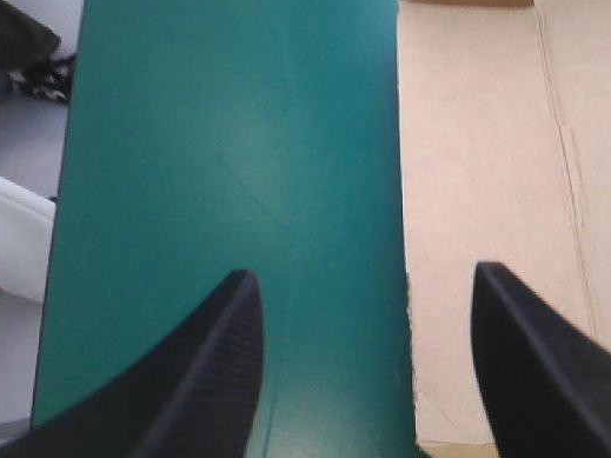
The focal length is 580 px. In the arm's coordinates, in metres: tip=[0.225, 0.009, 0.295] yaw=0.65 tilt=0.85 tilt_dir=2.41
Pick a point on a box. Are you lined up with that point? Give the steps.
Box: at (578, 137)
Spot straight below the gripper: (456, 394)
Offset right in the image ~ 0.090 m
Offset up in the image ~ 0.146 m
Image right, in the arm's axes = (cos(yaw), sin(yaw)) = (cos(0.65), sin(0.65)) = (0.796, 0.605)
Image up, in the arm's axes = (-sin(yaw), cos(yaw)) = (-0.605, 0.796)
Move = offset right * image right + offset up * image up = 0.090 * (0.796, 0.605) + 0.146 * (-0.605, 0.796) = (-0.017, 0.171) m
Goal = tip + move = (0.225, 0.009) + (-0.017, 0.171) = (0.208, 0.180) m
Distance to move = sqrt((-0.017)**2 + 0.171**2) = 0.172 m
Lined up (within 0.02 m)? 0.172 >= 0.02, so no
